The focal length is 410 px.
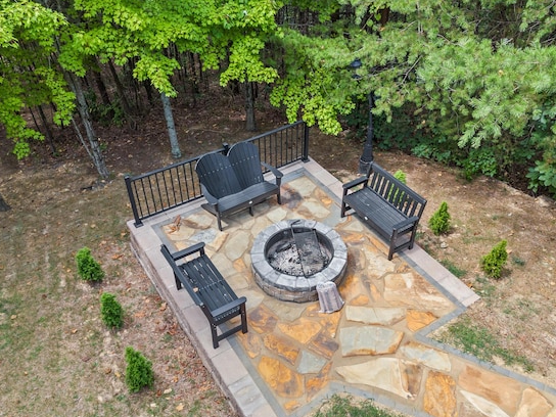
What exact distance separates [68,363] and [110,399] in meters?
0.93

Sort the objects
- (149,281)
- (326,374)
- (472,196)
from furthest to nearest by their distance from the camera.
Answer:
(472,196) > (149,281) > (326,374)

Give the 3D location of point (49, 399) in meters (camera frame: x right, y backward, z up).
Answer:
(-2.89, -5.24, -2.42)

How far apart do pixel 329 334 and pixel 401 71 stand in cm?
451

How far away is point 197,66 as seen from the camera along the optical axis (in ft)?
46.7

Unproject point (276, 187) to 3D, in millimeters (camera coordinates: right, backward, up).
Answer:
(-22, -7249, 367)

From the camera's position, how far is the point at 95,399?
5.21m

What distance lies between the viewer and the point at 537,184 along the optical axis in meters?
7.97

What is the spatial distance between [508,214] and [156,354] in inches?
257

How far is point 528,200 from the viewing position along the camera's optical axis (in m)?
7.78

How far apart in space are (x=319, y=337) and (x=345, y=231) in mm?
2176

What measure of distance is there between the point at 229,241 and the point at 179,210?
126 cm

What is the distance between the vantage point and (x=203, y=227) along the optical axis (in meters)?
7.16

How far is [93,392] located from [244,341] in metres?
2.02

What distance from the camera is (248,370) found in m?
5.05

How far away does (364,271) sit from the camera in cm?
629

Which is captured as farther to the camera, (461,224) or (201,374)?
(461,224)

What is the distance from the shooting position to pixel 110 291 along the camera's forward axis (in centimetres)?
664

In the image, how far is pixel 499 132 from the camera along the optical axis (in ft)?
17.0

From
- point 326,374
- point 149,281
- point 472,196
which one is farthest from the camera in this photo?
point 472,196

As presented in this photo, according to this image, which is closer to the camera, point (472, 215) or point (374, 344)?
point (374, 344)

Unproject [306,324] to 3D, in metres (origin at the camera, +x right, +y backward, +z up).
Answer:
(0.39, -5.55, -1.59)

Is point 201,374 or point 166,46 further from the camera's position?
point 166,46
